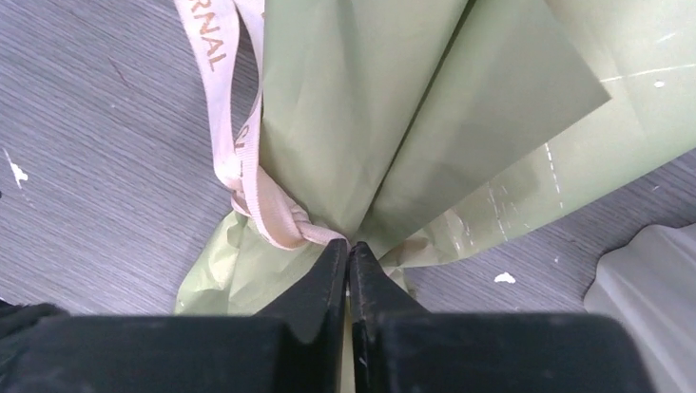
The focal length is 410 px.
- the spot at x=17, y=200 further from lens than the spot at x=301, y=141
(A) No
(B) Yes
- (B) Yes
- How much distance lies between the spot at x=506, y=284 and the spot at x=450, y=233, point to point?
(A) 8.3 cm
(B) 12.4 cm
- (A) 8.3 cm
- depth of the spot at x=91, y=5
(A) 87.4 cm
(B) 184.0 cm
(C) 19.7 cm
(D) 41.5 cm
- (C) 19.7 cm
